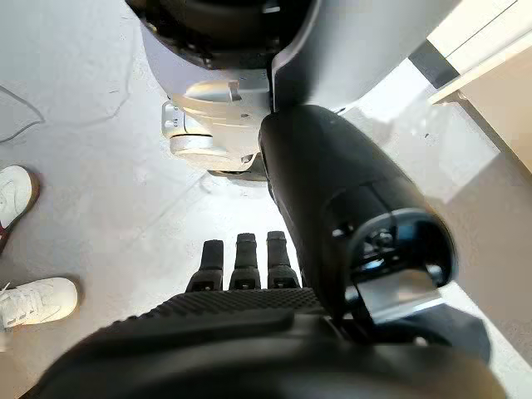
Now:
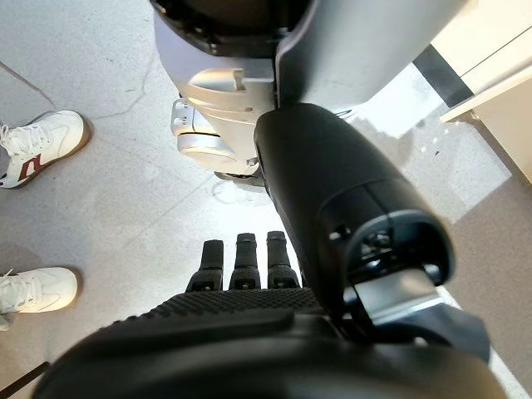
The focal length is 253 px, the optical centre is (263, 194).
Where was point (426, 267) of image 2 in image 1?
on the gripper
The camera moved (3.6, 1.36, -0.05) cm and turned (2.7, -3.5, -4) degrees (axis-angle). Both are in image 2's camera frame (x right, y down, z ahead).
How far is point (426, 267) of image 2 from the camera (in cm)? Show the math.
Same point in image 1: it moves with the camera, so can't triangulate
Depth by eye: about 5.3 cm
